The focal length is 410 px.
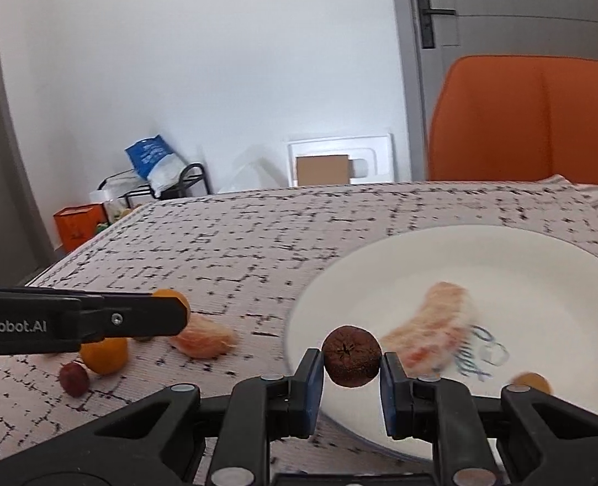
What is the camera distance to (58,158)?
2.36 meters

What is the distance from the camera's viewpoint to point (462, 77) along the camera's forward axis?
0.64m

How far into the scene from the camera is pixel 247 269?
362 millimetres

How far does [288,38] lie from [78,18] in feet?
4.41

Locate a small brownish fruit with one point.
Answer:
(533, 383)

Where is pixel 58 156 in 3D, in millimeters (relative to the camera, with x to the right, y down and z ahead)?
(-1610, -576, 2355)

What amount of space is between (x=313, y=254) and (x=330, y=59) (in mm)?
1450

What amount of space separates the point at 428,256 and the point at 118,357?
23.3 cm

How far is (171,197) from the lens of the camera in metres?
1.95

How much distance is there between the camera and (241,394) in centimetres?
8.6

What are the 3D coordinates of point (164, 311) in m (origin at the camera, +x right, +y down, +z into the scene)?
(-0.055, 0.027, 0.160)

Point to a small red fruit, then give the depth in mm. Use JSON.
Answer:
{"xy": [73, 378], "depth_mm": 251}

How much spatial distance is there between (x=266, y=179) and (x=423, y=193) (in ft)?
4.47

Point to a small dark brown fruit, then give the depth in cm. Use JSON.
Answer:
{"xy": [351, 355], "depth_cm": 12.7}

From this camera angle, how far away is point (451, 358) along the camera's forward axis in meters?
0.21

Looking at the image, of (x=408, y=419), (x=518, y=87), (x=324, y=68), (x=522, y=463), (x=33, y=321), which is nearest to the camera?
(x=522, y=463)

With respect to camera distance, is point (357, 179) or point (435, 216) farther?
point (357, 179)

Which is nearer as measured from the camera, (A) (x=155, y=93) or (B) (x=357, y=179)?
(B) (x=357, y=179)

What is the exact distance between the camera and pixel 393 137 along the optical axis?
5.395 feet

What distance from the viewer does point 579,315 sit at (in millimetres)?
202
